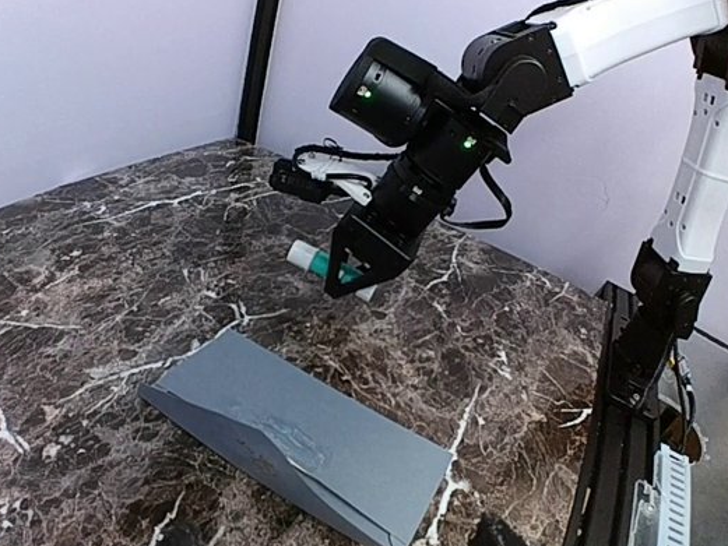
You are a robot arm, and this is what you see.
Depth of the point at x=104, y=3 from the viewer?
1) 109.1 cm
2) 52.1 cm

2) 52.1 cm

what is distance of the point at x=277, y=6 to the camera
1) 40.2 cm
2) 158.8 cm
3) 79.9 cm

3) 79.9 cm

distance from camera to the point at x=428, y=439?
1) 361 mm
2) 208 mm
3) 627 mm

1) 361 mm

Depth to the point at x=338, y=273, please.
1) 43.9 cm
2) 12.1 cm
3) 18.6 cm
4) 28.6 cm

1) 43.9 cm

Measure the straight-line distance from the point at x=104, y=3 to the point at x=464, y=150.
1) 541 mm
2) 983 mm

1) 541 mm

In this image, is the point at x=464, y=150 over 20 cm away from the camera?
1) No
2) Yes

2) Yes

